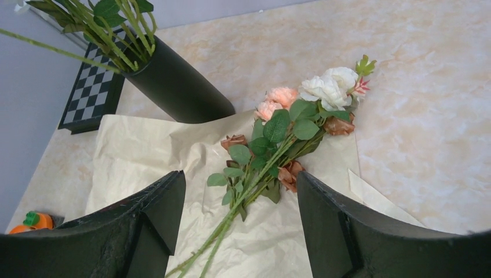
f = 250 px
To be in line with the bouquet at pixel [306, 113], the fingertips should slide 3.7 inches to the right.
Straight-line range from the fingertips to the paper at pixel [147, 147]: 14.9 inches.
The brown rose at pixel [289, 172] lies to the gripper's right.
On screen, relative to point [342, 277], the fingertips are higher.
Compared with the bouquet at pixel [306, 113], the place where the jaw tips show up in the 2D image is lower.
